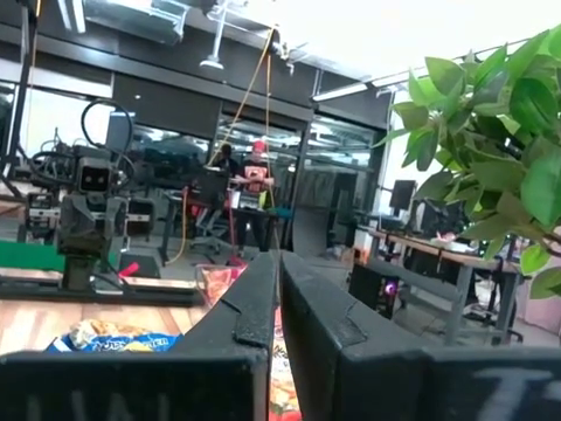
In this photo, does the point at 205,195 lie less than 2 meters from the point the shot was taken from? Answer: no
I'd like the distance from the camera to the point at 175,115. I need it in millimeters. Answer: 4950 millimeters
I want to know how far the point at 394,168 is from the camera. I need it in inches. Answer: 230.3 inches
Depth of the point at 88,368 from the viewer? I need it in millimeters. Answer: 34 millimeters
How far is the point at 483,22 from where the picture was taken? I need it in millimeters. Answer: 4021 millimeters
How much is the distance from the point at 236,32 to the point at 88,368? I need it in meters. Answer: 5.704 meters
